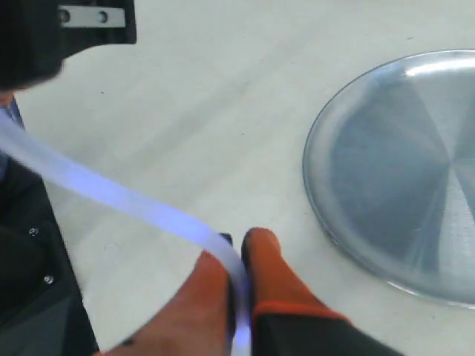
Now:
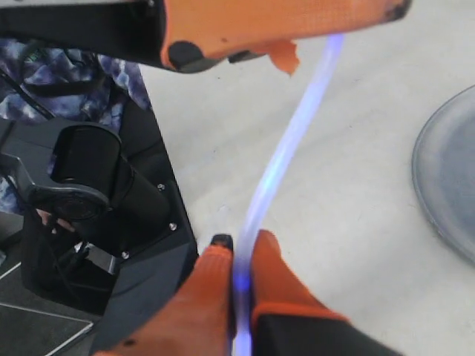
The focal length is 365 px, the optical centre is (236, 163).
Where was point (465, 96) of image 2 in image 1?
[348, 90]
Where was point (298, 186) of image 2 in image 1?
[192, 208]
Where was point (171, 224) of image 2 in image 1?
[45, 277]
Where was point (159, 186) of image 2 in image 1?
[32, 231]
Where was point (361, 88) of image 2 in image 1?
[249, 91]
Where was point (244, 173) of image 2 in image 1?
[133, 201]
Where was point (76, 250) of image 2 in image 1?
out of view
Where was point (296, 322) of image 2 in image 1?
on the gripper
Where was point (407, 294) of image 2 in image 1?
hidden
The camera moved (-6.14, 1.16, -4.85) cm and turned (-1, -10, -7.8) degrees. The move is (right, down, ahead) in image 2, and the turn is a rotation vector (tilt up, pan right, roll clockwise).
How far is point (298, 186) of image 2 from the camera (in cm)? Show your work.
Match in image 1: (192, 208)
Lens distortion: small
Without the rotation = (192, 208) rotated by (1, 10, 7.8) degrees = (251, 199)
Parallax in x = 251 − 298 = -47 px
Pixels from centre = 251 − 236 = 15 px
Depth = (focal length × move right − pixels from centre × move ahead) / parallax = (365 × (-6.14) − 15 × (-4.85)) / (-47) = (-2241.1 − (-72.75)) / (-47) = -2168.35 / (-47) = 46.1 cm
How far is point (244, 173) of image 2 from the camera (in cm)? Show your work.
Match in image 1: (133, 201)
Lens distortion: small
Without the rotation = (133, 201) rotated by (1, 10, 7.8) degrees = (196, 184)
Parallax in x = 196 − 244 = -48 px
Pixels from centre = 196 − 236 = -40 px
Depth = (focal length × move right − pixels from centre × move ahead) / parallax = (365 × (-6.14) − (-40) × (-4.85)) / (-48) = (-2241.1 − 194) / (-48) = -2435.1 / (-48) = 50.7 cm
